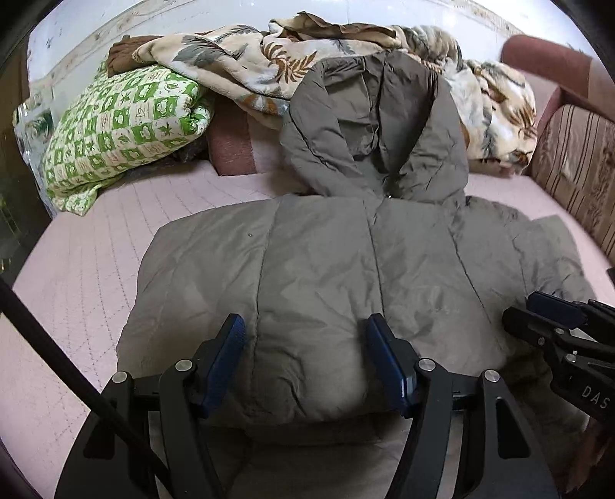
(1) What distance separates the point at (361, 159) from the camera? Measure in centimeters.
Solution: 34.8 centimeters from the camera.
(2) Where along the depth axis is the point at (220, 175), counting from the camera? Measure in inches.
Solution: Somewhere near 17.2 inches.
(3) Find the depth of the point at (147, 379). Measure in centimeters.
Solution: Estimated at 6.4 centimeters.
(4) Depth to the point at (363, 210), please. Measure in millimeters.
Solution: Around 187 millimeters.
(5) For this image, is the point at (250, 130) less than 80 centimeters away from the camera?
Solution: Yes.
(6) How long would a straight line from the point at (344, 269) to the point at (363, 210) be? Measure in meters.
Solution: That's roughly 0.067 meters.
